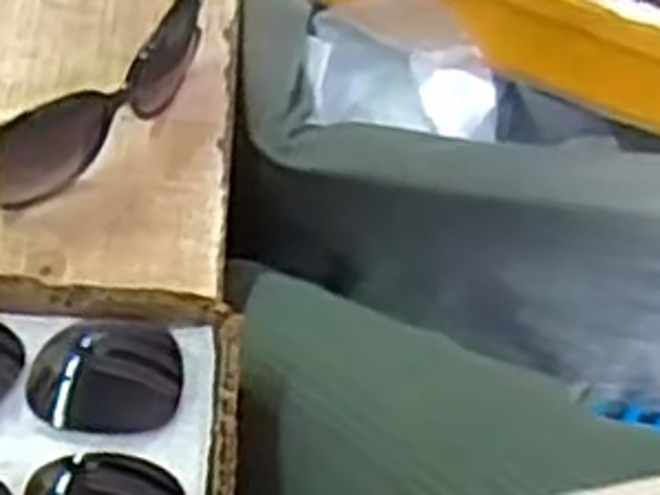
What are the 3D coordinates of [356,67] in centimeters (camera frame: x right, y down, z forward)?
(1.3, -9.1, 68.7)

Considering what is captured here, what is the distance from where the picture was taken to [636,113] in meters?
0.638

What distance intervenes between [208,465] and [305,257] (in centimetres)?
22.4

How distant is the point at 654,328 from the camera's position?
70.1 centimetres

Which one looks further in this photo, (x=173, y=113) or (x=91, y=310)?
(x=173, y=113)

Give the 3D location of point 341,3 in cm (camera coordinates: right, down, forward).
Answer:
(0.5, -11.7, 65.5)

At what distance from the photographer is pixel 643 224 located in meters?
0.633

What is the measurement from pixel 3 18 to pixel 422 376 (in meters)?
0.276

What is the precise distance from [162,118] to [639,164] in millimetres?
223

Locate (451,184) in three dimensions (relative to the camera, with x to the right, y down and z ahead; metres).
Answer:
(0.055, -0.029, 0.623)

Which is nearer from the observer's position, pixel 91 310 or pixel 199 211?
pixel 91 310

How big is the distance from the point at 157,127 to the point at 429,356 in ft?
0.538

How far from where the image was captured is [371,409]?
53.4 cm

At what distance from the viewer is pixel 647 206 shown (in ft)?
2.067

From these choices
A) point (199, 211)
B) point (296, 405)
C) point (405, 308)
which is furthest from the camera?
point (405, 308)

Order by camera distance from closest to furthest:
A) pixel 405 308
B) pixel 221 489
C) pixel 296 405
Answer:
pixel 221 489
pixel 296 405
pixel 405 308

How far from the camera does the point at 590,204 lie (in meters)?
0.625

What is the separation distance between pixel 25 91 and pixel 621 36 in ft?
0.891

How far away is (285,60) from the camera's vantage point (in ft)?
2.196

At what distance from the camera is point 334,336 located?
58.0 cm

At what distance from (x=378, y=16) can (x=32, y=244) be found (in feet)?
0.655

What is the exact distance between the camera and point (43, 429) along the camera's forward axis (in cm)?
48.5

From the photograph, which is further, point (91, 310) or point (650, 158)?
point (650, 158)
